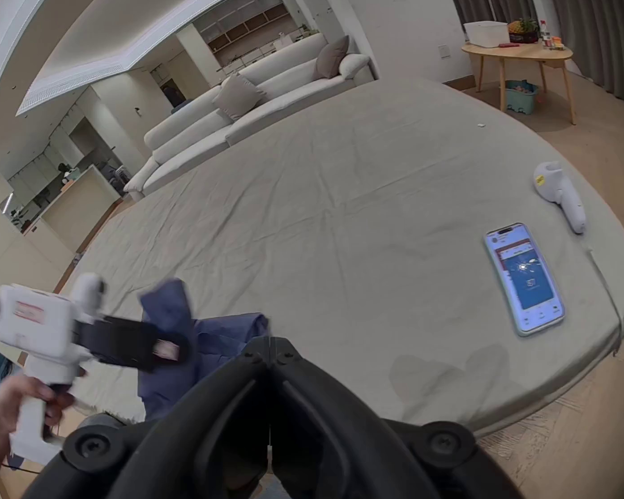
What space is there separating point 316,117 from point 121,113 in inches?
207.76

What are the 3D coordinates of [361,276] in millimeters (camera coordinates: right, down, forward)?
(71, 39, 365)

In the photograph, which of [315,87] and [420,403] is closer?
[420,403]

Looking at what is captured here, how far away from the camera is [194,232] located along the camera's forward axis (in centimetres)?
65.0

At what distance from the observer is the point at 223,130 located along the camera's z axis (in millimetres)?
2200

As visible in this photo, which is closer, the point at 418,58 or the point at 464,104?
the point at 464,104

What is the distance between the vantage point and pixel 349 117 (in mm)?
759

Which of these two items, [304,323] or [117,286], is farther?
[117,286]

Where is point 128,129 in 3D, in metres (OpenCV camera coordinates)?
(-3.674, -2.468, 3.878)

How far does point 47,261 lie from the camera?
2.177 m

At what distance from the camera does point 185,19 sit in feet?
10.320

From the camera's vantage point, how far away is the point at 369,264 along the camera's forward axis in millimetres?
373

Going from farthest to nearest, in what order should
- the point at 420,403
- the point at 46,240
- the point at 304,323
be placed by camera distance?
the point at 46,240 → the point at 304,323 → the point at 420,403

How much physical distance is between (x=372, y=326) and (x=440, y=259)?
12.9 centimetres

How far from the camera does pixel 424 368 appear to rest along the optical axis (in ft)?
0.822

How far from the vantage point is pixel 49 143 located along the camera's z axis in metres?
3.352

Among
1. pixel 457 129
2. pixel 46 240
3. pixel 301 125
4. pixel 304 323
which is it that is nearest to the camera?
pixel 304 323

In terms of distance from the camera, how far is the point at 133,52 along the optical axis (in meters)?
3.359

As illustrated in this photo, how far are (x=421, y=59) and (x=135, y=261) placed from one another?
2128 millimetres

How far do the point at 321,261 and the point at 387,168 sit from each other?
0.815 ft

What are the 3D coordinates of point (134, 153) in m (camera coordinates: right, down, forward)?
(-3.628, -1.992, 4.142)

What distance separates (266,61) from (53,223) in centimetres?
381.2

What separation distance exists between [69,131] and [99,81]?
138.9cm
